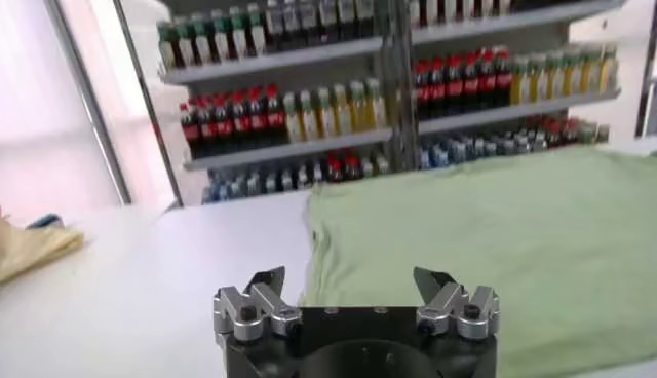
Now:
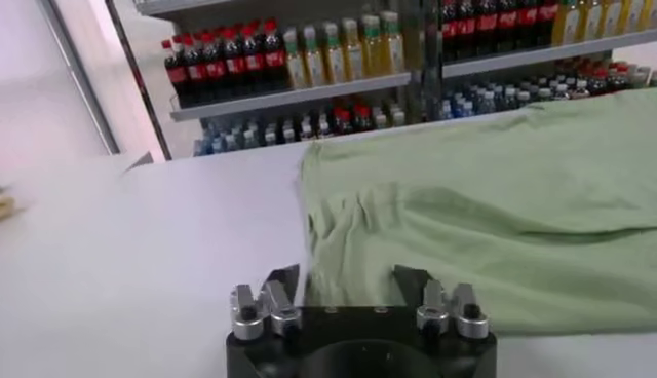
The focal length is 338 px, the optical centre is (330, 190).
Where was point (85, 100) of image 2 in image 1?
[103, 152]
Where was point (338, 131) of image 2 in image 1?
[331, 179]
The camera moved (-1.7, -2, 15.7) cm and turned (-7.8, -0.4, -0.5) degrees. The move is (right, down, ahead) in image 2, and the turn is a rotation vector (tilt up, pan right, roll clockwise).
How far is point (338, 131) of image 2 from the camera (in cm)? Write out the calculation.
Match in image 1: (331, 179)
Lens distortion: small
Corrected for the turn = (331, 179) rotated by (7.8, 0.4, 0.5) degrees = (334, 132)
Parallax in x = 334 - 338 = -4 px, too small to triangulate
Depth by eye: about 133.8 cm
